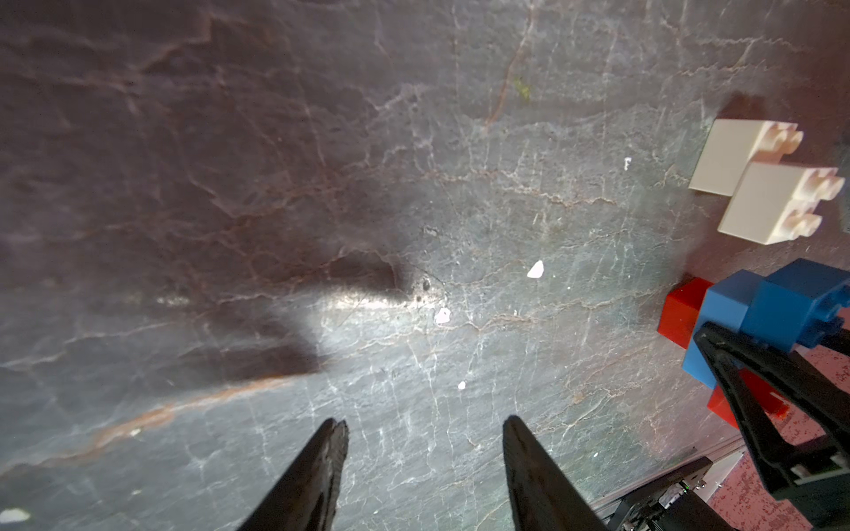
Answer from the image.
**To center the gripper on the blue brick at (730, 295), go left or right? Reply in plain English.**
I'd say right.

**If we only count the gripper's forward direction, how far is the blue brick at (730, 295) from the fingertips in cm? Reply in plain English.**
Around 7.6 cm to go.

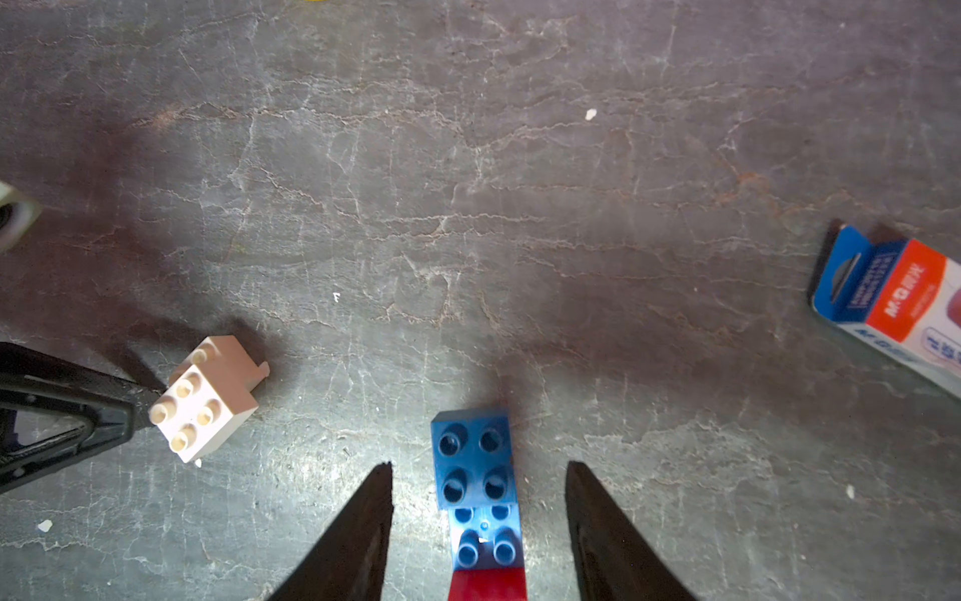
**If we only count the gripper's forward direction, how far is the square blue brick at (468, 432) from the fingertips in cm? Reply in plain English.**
Around 3.4 cm to go.

